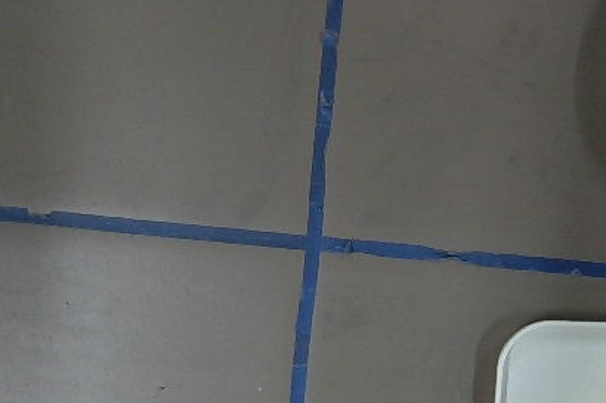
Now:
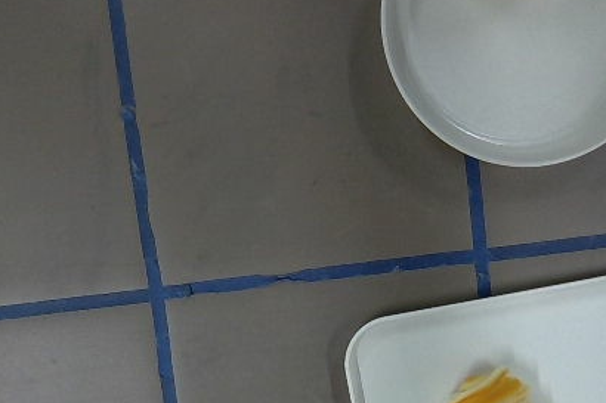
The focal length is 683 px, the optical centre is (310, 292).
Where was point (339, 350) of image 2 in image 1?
[493, 344]
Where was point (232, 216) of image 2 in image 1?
[415, 177]
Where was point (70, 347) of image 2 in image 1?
[207, 280]
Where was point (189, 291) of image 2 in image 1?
[350, 248]
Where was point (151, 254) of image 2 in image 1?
[317, 199]
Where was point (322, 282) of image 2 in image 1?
[493, 269]
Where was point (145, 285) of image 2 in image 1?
[303, 231]
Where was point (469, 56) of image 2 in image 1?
out of view
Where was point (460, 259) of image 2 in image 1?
out of view
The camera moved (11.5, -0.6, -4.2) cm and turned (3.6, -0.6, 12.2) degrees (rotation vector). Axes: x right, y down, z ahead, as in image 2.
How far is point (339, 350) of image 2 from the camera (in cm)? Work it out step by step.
Same point in image 1: (493, 344)
Lens distortion: small
With the camera's turn undone = (493, 344) rotated by (-3.6, 0.6, -12.2) degrees = (513, 346)
Disparity in x = 513 - 339 = 174 px
Pixels from centre = 513 - 310 = 203 px
Depth = (focal length * move right - pixels from centre * move ahead) / disparity = (683 * 11.5 - 203 * (-4.2)) / 174 = (7854.5 - (-852.6)) / 174 = 8707.1 / 174 = 50.0 cm
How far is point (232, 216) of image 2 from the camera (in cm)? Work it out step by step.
Same point in image 1: (415, 177)
Lens distortion: small
With the camera's turn undone = (415, 177) rotated by (-3.6, 0.6, -12.2) degrees = (399, 200)
Disparity in x = 399 - 232 = 167 px
Pixels from centre = 399 - 310 = 89 px
Depth = (focal length * move right - pixels from centre * move ahead) / disparity = (683 * 11.5 - 89 * (-4.2)) / 167 = (7854.5 - (-373.8)) / 167 = 8228.3 / 167 = 49.3 cm
